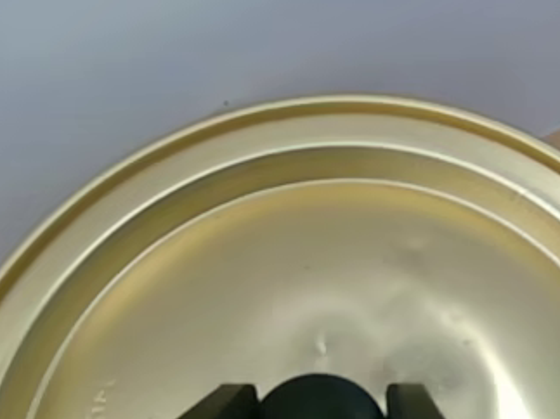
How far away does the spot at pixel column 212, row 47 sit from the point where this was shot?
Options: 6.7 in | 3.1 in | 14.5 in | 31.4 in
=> 6.7 in
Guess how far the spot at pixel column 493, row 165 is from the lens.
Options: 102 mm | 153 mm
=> 153 mm
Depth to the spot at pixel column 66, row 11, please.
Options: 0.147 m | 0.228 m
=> 0.147 m
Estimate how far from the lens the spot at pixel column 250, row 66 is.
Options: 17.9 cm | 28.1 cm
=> 17.9 cm
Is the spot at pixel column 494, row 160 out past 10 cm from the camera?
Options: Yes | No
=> Yes
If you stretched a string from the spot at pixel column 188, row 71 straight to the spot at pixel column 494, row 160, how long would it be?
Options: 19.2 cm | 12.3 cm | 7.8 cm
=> 7.8 cm
